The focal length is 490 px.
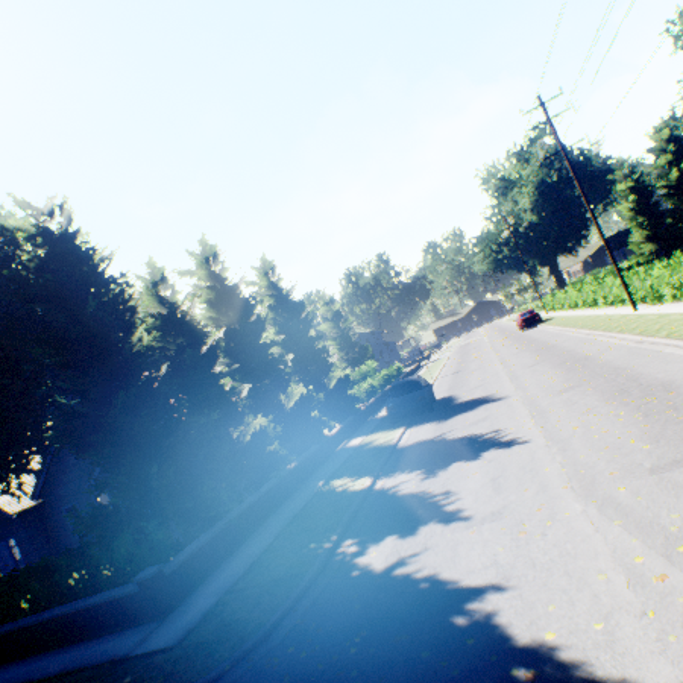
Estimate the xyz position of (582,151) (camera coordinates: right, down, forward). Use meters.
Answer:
(32.71, -25.77, 71.29)

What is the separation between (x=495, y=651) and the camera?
4.60 meters

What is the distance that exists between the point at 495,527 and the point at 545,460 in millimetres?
2621

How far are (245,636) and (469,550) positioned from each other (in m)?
3.52

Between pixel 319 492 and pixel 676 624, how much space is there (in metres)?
10.9

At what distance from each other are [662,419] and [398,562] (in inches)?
219

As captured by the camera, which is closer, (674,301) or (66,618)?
(66,618)

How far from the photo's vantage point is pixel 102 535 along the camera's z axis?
35.5 feet

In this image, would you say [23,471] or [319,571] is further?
[23,471]

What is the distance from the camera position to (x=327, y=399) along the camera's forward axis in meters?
26.1

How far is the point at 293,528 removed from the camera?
37.5ft

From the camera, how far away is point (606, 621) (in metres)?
4.46

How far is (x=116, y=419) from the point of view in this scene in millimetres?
11417

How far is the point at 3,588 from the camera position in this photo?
35.7 feet

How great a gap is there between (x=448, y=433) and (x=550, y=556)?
9.66 m

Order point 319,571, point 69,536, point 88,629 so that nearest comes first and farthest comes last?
1. point 319,571
2. point 88,629
3. point 69,536

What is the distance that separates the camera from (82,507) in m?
21.9

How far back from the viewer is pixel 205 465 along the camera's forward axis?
1258cm

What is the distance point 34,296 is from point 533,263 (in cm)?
7279

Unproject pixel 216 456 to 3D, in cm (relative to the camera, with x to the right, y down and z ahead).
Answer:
(-341, 313, 1271)

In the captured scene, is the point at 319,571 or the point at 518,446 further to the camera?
the point at 518,446

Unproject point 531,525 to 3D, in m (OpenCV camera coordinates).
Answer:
(2.69, 2.66, 6.96)

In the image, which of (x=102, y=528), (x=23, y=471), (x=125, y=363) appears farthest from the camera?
(x=23, y=471)
